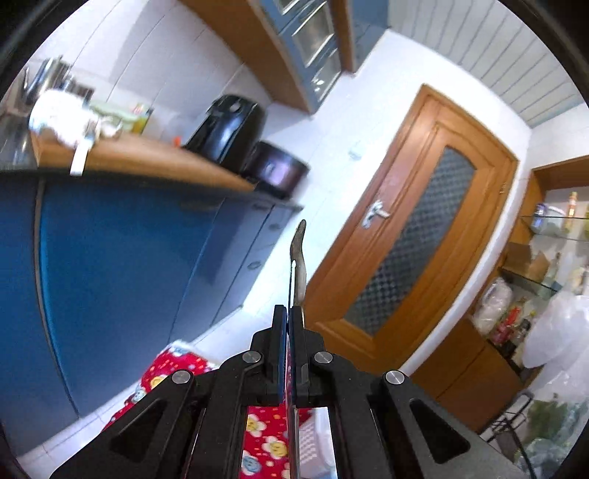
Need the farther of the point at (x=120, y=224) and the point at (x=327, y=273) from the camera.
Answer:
The point at (x=327, y=273) is deeper.
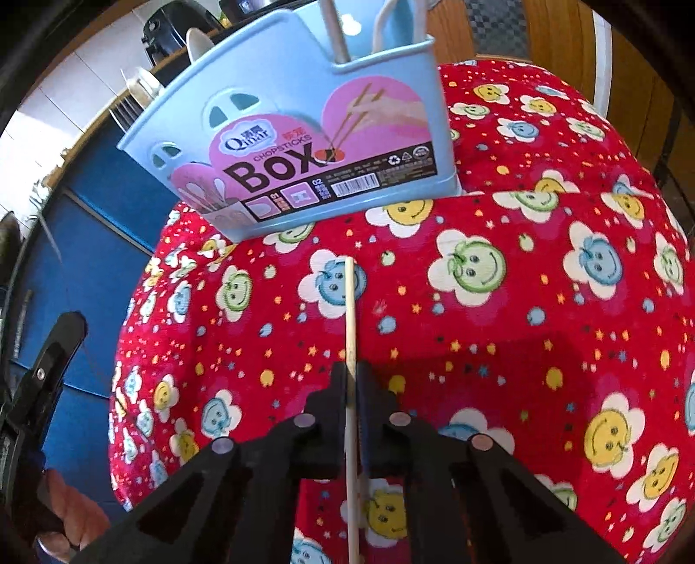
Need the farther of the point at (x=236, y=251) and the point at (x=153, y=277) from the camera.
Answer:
The point at (x=153, y=277) is deeper.
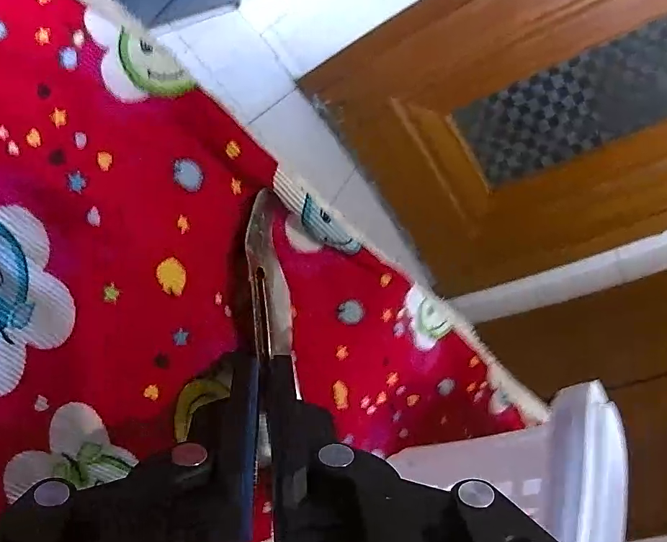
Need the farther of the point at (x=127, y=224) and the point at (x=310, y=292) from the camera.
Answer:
The point at (x=310, y=292) is deeper.
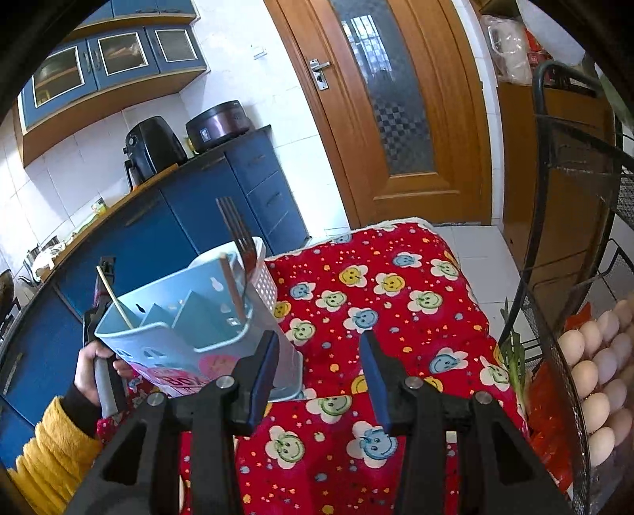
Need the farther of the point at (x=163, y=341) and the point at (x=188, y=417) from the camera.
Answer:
The point at (x=163, y=341) is deeper.
